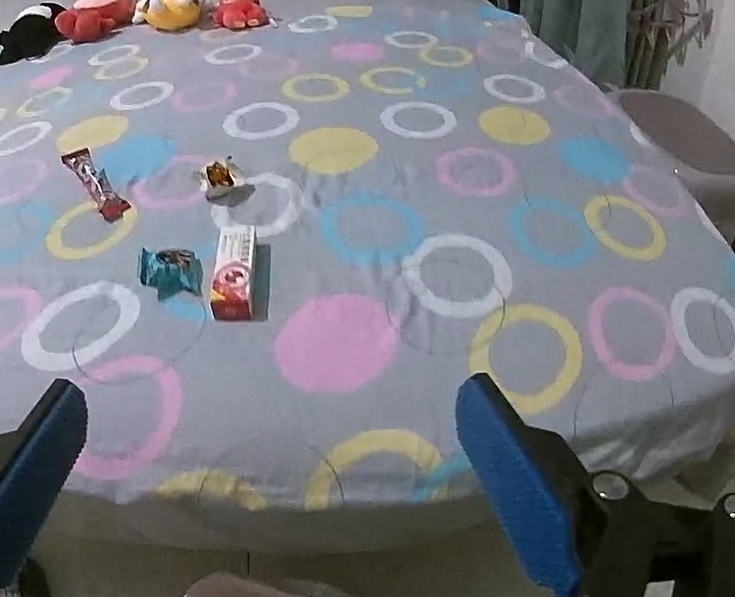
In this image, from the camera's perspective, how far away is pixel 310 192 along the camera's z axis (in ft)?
1.797

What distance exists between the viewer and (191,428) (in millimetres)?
349

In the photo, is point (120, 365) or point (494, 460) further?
point (120, 365)

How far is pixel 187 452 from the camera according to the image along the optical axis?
0.341 m

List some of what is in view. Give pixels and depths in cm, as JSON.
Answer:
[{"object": "red-and-white box", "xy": [236, 273], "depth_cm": 42.5}, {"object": "stool", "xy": [692, 155], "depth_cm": 70.3}, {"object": "teal packet", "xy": [172, 271], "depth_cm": 42.7}, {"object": "small crumpled white wrapper", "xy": [224, 180], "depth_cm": 54.1}, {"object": "long red wrapper", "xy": [95, 186], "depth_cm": 51.0}]

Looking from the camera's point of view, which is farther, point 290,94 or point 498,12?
point 498,12

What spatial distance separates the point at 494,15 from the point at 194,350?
40.23 inches

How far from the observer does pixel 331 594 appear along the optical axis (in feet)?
1.605

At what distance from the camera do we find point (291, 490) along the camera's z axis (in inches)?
13.60

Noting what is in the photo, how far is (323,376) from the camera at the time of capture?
38.8 centimetres

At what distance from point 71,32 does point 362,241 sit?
0.939 meters

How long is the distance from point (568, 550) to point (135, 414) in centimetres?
34.7

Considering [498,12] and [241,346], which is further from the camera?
[498,12]

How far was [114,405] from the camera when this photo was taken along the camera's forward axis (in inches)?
13.80

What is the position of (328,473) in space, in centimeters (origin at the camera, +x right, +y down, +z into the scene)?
(-2.4, 12.4, 34.9)

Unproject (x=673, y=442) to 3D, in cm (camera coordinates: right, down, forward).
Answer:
(29.2, 13.9, 40.6)

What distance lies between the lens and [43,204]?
517mm

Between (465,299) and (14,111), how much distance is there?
2.623ft
